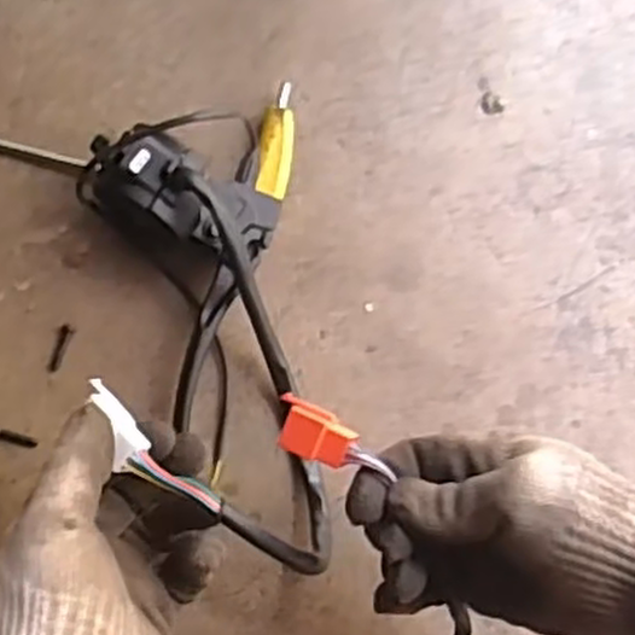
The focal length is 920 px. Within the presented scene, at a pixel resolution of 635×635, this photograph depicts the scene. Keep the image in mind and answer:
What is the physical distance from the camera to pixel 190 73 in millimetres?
545

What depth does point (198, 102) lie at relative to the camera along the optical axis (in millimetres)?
542

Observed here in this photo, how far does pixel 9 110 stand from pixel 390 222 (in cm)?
22.3

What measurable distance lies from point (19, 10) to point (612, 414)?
1.338 feet

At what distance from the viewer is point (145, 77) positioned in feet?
1.783

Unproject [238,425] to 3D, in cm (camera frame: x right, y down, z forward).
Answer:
(-4.5, 6.2, 51.2)

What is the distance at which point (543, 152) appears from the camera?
57.7 centimetres

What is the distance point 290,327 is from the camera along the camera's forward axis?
20.92 inches

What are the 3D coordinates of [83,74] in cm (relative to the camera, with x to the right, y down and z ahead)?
(-13.3, -13.2, 53.9)

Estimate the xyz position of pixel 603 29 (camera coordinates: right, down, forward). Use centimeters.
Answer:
(16.5, -16.3, 60.4)

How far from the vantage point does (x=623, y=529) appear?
1.205 feet

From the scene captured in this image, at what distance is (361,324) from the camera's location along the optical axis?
53.9cm

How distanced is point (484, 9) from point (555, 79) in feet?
0.190

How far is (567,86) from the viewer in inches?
23.23

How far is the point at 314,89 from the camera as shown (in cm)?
56.1

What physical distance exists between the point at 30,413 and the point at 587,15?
0.400 metres
